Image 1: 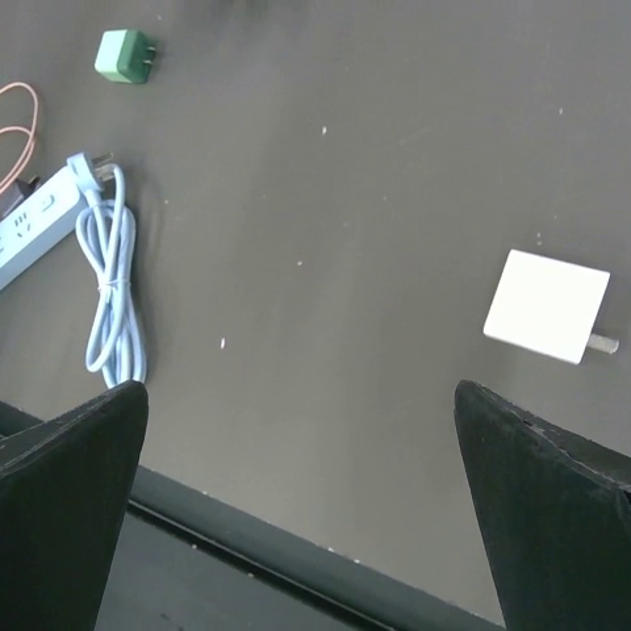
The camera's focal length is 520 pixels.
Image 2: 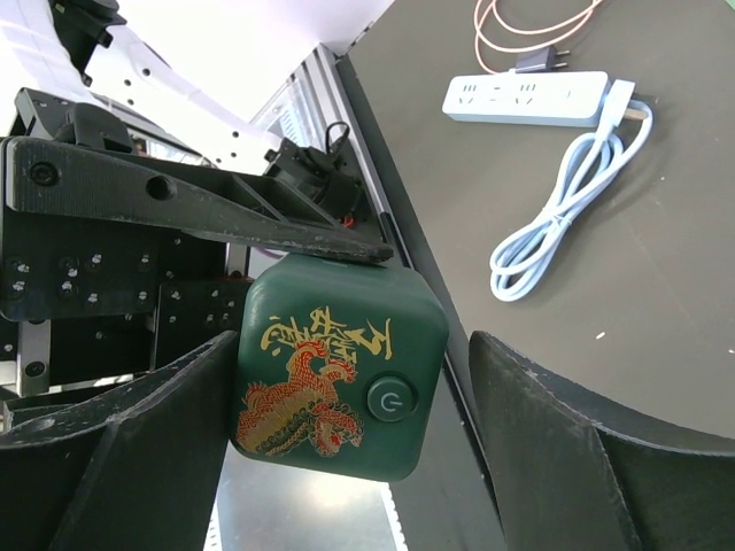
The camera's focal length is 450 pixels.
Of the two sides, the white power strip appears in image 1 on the left.
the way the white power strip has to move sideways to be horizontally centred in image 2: left.
